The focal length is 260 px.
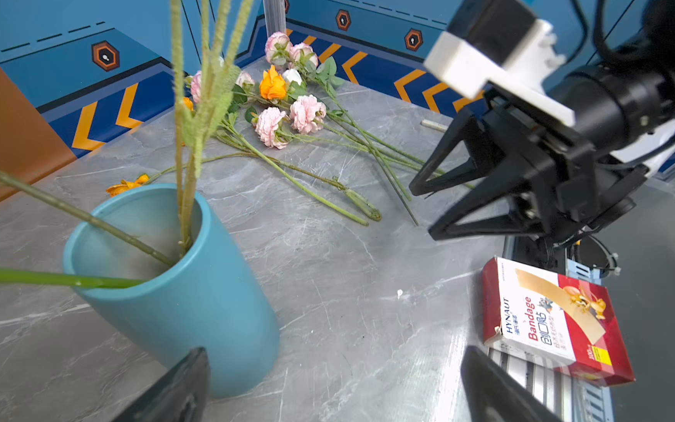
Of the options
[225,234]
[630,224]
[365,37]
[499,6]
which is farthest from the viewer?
[365,37]

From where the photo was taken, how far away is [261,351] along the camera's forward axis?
0.248m

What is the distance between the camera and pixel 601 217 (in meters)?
0.323

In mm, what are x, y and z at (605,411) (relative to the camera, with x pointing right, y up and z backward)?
(304, -212, -293)

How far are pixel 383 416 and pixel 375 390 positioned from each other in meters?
0.023

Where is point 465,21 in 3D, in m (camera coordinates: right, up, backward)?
(0.068, 0.093, -0.137)

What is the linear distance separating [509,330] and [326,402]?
8.64 inches

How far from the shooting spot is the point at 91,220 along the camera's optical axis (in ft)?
0.459

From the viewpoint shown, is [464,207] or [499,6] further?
[464,207]

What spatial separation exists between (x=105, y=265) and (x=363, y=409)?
0.267 m

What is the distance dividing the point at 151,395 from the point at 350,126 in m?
0.565

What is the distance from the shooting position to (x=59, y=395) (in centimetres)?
26.4

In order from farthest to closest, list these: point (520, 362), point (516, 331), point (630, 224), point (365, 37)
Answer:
point (365, 37)
point (630, 224)
point (520, 362)
point (516, 331)

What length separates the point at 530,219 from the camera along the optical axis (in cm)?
18.6

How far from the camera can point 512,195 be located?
172 millimetres

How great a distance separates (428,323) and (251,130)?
1.544ft

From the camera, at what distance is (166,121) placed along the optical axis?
54.6 cm

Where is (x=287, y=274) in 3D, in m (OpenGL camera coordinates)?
(-0.071, -0.083, -0.361)

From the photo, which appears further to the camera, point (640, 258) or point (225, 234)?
point (640, 258)

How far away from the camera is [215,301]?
0.512 ft

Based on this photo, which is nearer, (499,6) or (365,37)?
(499,6)

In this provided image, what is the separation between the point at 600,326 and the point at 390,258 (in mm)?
250

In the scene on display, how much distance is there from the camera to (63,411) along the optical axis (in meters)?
0.257
